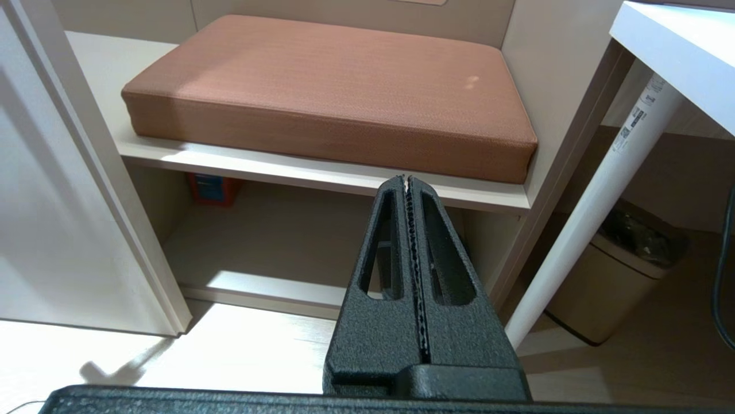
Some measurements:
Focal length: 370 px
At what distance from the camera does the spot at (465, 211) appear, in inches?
40.4 inches

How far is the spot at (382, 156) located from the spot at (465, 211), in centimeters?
48.1 centimeters

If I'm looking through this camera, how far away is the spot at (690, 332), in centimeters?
94.3 centimeters

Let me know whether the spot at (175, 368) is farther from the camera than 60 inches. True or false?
false

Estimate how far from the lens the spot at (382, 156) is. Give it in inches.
24.6 inches

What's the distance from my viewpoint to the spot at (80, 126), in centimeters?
48.7 centimeters

